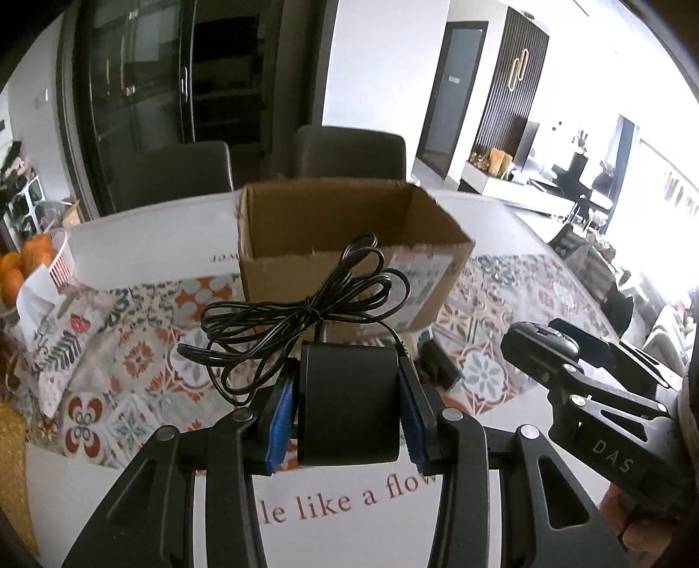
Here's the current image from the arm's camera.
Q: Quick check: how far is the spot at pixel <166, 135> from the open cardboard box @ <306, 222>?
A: approximately 143.7 centimetres
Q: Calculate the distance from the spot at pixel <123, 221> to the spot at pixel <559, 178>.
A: approximately 434.1 centimetres
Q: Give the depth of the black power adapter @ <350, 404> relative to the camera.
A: approximately 9.8 centimetres
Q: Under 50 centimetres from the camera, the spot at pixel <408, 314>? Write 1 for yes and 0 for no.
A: 1
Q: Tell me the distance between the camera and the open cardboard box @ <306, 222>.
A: approximately 34.9 centimetres
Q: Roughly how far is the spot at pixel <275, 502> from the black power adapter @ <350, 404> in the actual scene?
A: approximately 20.4 centimetres
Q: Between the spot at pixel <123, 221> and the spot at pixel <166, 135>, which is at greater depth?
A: the spot at pixel <166, 135>
